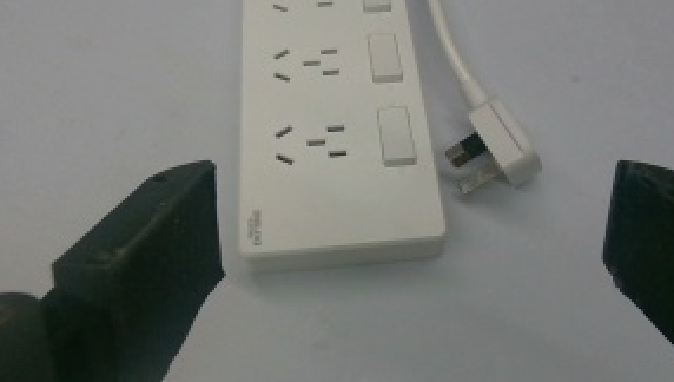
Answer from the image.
1. Which one is more in the foreground, the spot at pixel (373, 48) or the spot at pixel (279, 364)?
spot at pixel (279, 364)
2. Which lies at the greater depth: the spot at pixel (333, 222) or the spot at pixel (97, 272)?
spot at pixel (333, 222)
3. The spot at pixel (441, 45) — depth (centimeters)?
25
4. What is the distance between the spot at pixel (279, 364) and the spot at pixel (333, 222), measured point to point (centimeters)?
6
5. Estimate how far from the lens the spot at pixel (500, 107) is. I need it in centimeters.
22
6. does the camera sit more than 11 cm from the spot at pixel (250, 166)
True or false?
True.
